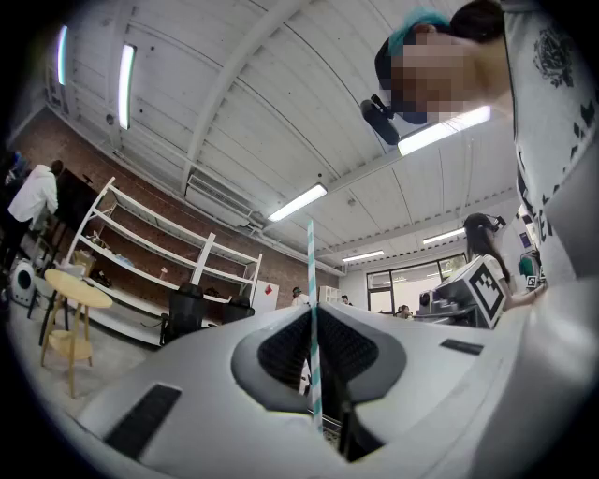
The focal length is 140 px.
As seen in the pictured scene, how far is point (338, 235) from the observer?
316.8 cm

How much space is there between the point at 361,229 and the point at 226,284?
9.288 feet

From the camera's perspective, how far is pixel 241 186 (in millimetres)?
2112

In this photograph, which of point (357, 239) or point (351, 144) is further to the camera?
point (357, 239)

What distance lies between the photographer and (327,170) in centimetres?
174.8

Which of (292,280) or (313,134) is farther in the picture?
(292,280)

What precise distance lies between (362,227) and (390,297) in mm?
2693

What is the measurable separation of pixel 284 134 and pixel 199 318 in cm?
231.9

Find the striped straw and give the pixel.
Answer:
[311, 267]

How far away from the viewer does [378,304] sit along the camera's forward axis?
3.918 meters

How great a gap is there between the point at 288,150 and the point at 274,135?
0.243 metres

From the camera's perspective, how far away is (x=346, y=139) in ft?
4.436

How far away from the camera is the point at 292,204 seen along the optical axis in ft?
6.111

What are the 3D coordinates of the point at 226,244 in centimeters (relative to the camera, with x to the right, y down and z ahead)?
(-157.0, 17.4, 251.1)

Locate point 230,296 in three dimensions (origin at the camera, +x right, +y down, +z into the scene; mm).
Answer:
(-1353, 1074, 2211)

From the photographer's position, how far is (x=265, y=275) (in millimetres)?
2932

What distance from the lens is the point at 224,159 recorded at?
5.464ft

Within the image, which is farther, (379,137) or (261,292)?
(261,292)
